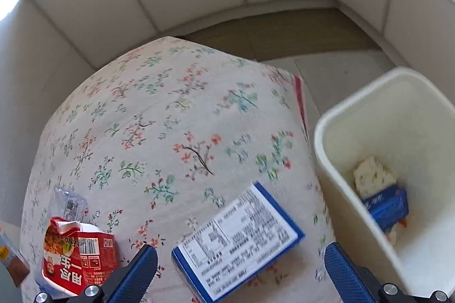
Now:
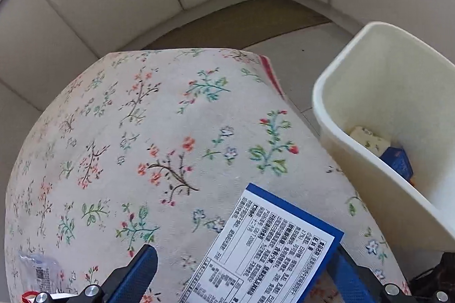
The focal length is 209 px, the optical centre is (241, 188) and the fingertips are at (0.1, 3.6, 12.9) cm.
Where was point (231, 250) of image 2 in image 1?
[229, 220]
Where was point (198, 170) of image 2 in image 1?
[217, 161]
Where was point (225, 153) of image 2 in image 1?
[240, 154]
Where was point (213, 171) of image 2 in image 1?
[227, 164]
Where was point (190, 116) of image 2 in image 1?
[223, 118]
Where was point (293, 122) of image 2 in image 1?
[295, 145]
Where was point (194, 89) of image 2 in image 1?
[230, 97]
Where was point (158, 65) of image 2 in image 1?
[208, 66]
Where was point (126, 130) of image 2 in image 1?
[171, 113]
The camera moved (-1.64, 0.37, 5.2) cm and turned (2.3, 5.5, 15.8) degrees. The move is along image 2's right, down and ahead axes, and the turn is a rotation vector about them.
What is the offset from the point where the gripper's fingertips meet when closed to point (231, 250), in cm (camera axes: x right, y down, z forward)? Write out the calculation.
In image 1: (229, 220)
Lens distortion: small
Without the rotation = (229, 220) rotated by (-2.3, -5.5, -15.8) degrees = (219, 234)
Parallax in y = 234 − 250 = -16 px
Pixels from centre = 234 − 188 = 46 px
Depth = (focal length × move down − pixels from centre × move ahead) ÷ parallax = (209 × 0.37 − 46 × 5.2) ÷ (-16) = (77.33 − 239.2) ÷ (-16) = -161.87 ÷ (-16) = 10.1 cm
Right of the camera = (x − centre x) × depth ÷ focal length = (231 − 241) × 10.1 ÷ 209 = -0.5 cm
Down from the camera = (y − centre y) × depth ÷ focal length = (250 − 188) × 10.1 ÷ 209 = 3.0 cm
From the fingertips = (right, down, depth) − fingertips = (-0.5, 3.0, 10.1) − (0.1, 3.6, 12.9) = (-0.6, -0.6, -2.8) cm
Would closing now pinch that exact spot? maybe
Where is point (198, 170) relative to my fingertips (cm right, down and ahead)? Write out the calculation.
In image 1: (217, 161)
Lens distortion: small
Without the rotation = (217, 161) rotated by (-2.3, -5.5, -15.8) degrees = (191, 179)
Parallax in y = 179 − 170 = 9 px, too small to triangulate
Estimated depth ≈ 14.0 cm
Right of the camera = (x − centre x) × depth ÷ focal length = (198 − 241) × 14.0 ÷ 209 = -2.9 cm
Down from the camera = (y − centre y) × depth ÷ focal length = (170 − 188) × 14.0 ÷ 209 = -1.2 cm
From the fingertips = (right, down, depth) − fingertips = (-2.9, -1.2, 14.0) − (0.1, 3.6, 12.9) = (-3.0, -4.8, 1.1) cm
Would closing now pinch that exact spot? no
